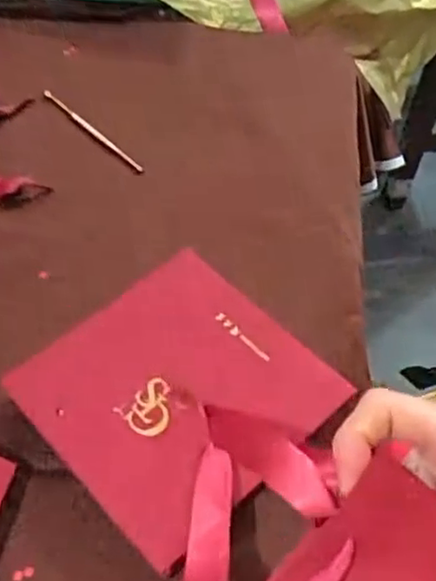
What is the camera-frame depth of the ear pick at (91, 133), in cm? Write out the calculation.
Opposite edges: (43, 91), (143, 173)
Physical size across the view ≈ 9.6 cm
Size in pixels = √((143 − 43)² + (173 − 91)²) = 129 px
Focal length ≈ 660 px
Distance from the camera = focal length × physical size / size in pixels = 660 × 9.6 / 129 = 49.1 cm
